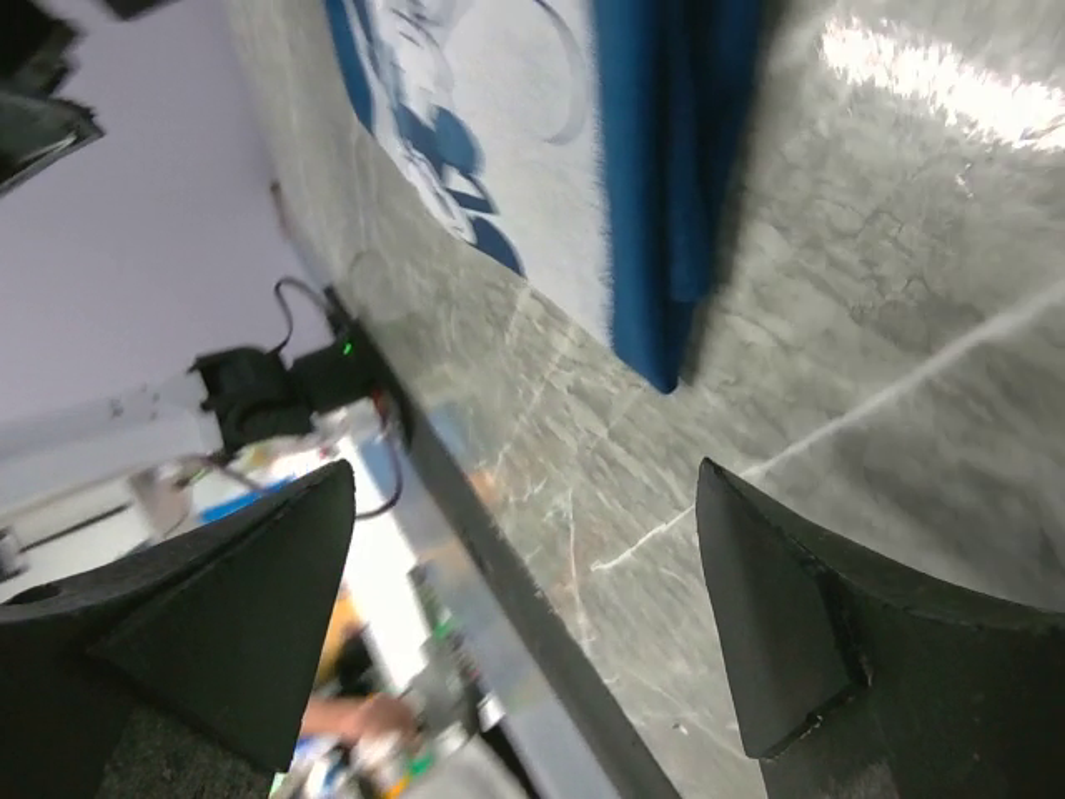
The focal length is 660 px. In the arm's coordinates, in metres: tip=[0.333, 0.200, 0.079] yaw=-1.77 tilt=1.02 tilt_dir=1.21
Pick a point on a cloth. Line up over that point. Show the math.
Cloth: at (563, 132)
Spot straight below the gripper: (722, 383)
Gap right in the picture ≈ -0.040 m
Gap up in the picture ≈ 0.059 m
Picture right, in the arm's axes = (cos(yaw), sin(yaw)) = (cos(-1.77), sin(-1.77)) = (-0.198, -0.980)
Picture up, in the arm's axes = (-sin(yaw), cos(yaw)) = (0.980, -0.198)
Move = gap right · picture right + gap up · picture up = -0.040 · (-0.198, -0.980) + 0.059 · (0.980, -0.198) = (0.066, 0.028) m
Target = tip + move = (0.333, 0.200) + (0.066, 0.028) = (0.399, 0.228) m
Distance to move = √(0.066² + 0.028²) = 0.072 m
Already lined up (within 0.02 m)? 0.072 ≥ 0.02, so no
